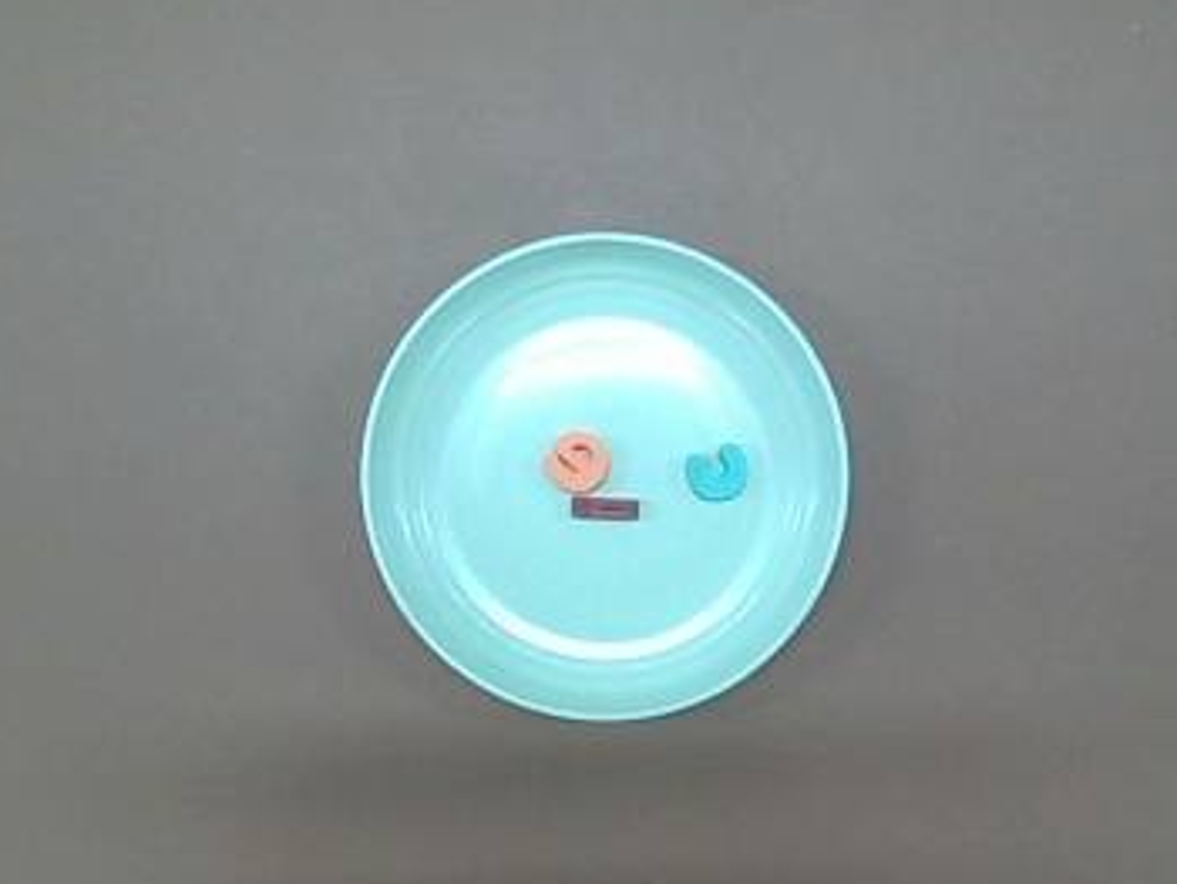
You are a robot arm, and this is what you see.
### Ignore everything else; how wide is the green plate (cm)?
19.8 centimetres

